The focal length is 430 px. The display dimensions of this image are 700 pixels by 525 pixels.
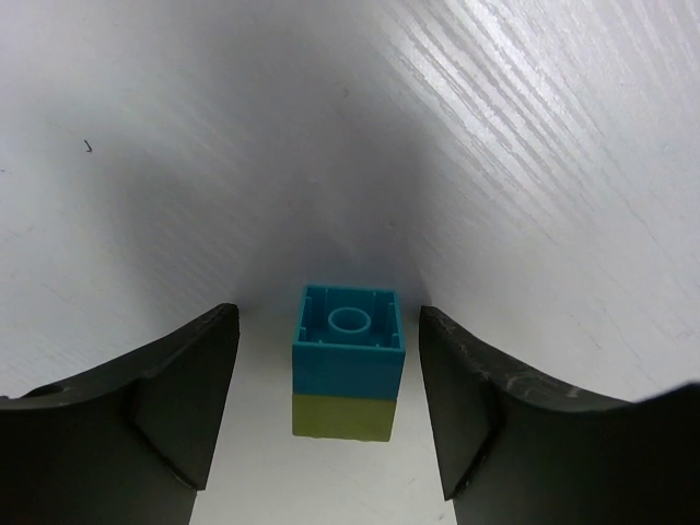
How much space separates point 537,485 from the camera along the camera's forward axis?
0.062 m

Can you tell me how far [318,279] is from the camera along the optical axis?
145 mm

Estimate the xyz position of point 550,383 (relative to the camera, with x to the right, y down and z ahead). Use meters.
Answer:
(0.040, 0.022, 0.081)

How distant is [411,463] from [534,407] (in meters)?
0.143

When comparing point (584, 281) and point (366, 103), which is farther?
point (584, 281)

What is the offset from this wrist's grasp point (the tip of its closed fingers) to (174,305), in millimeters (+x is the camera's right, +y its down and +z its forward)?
(-54, -3, 3)

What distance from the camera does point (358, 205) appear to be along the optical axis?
132 mm

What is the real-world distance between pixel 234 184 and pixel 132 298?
0.059 m

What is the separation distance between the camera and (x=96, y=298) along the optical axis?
15.2 centimetres

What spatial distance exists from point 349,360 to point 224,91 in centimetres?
8.2

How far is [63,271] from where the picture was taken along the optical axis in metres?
0.147

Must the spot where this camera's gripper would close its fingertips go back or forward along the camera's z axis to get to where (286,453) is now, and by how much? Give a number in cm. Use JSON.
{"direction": "forward", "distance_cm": 3.8}

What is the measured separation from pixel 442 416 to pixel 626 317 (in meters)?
0.084

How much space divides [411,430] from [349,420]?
57 millimetres

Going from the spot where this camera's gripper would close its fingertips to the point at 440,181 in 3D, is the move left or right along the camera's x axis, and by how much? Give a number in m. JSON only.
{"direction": "right", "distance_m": 0.034}

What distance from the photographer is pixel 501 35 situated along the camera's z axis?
0.108m

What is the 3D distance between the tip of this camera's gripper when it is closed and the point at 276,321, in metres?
0.019

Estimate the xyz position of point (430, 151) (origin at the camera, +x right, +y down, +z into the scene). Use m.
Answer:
(0.025, -0.033, 0.123)

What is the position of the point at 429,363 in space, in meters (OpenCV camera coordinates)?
(0.026, 0.029, 0.129)

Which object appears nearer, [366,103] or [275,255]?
[366,103]

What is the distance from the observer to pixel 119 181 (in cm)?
13.1

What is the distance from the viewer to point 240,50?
11.2 cm

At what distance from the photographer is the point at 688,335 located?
5.91 inches

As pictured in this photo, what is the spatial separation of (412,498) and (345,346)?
12.2 cm
